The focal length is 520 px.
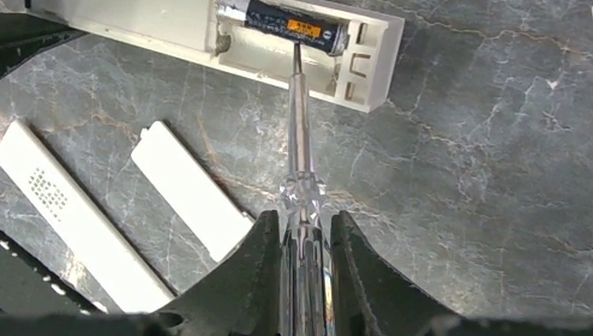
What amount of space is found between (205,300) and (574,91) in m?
0.13

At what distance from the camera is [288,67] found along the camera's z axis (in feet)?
0.58

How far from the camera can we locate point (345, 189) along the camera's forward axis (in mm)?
195

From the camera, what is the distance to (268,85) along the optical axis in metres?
0.20

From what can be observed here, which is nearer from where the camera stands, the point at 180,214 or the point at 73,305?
the point at 180,214

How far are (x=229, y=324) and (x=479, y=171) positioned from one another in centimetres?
12.6

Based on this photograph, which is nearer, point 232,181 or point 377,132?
point 377,132

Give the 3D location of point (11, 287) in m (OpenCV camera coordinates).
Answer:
(-0.155, 0.065, 0.288)

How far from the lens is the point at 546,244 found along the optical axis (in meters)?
0.17

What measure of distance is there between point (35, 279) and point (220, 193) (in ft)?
0.44

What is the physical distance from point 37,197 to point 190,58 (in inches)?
4.95

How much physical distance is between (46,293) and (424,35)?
0.23 m

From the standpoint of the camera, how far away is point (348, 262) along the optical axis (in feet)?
0.33

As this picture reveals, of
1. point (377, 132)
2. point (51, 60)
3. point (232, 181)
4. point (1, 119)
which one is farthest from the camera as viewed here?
point (1, 119)

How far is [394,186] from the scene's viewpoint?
187 mm

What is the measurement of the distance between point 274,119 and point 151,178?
64mm

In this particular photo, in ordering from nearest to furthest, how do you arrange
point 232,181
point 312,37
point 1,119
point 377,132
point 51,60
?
1. point 312,37
2. point 377,132
3. point 232,181
4. point 51,60
5. point 1,119

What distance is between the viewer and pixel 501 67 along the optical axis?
165 mm

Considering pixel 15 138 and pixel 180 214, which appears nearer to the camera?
pixel 180 214

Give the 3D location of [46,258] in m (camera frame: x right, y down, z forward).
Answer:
(-0.129, 0.047, 0.272)

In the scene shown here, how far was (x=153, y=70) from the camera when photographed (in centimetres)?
22.1

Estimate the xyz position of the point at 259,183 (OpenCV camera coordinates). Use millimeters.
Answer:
(-14, 6, 210)

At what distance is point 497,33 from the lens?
16.3cm
